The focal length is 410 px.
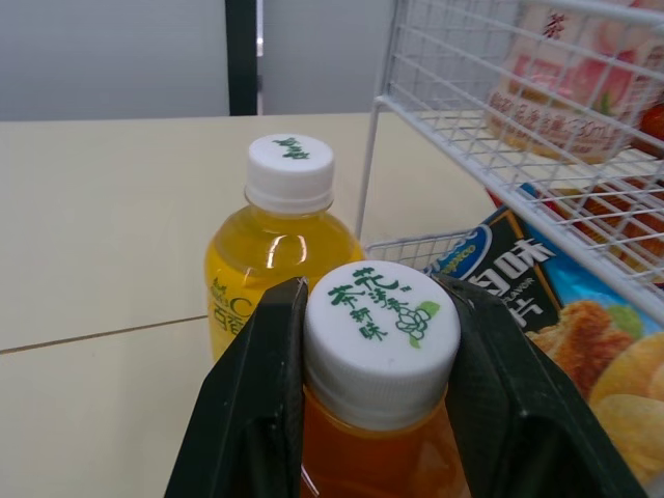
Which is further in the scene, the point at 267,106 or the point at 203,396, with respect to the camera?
the point at 267,106

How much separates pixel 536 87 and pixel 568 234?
0.067 meters

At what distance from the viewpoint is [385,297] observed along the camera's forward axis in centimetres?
8.3

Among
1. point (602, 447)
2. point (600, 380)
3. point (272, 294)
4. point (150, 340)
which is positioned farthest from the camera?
point (150, 340)

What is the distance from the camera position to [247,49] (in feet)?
2.178

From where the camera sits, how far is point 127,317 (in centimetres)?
27.5

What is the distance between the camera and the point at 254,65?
68.1 cm

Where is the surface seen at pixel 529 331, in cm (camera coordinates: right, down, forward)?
(8.3, 3.5, 17.4)

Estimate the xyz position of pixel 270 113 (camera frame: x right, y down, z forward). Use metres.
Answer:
(-0.125, -0.263, 0.788)

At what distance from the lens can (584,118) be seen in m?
0.153

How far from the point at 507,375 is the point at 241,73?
2.367 ft

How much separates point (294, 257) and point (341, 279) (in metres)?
0.053

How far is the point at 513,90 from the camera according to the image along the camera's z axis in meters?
0.164

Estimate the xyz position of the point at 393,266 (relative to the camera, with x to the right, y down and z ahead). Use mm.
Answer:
(13, 4, 92)

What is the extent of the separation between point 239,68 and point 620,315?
67.3 centimetres

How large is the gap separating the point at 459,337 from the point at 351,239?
3.34 inches

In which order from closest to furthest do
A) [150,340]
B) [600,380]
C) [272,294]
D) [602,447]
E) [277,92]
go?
[602,447], [272,294], [600,380], [150,340], [277,92]

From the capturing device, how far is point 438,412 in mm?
80

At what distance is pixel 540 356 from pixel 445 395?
2.2 centimetres

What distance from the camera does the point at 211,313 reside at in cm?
15.7

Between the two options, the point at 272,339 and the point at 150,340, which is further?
the point at 150,340

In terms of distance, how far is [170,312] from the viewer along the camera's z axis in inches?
11.19

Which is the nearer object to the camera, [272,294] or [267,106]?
[272,294]
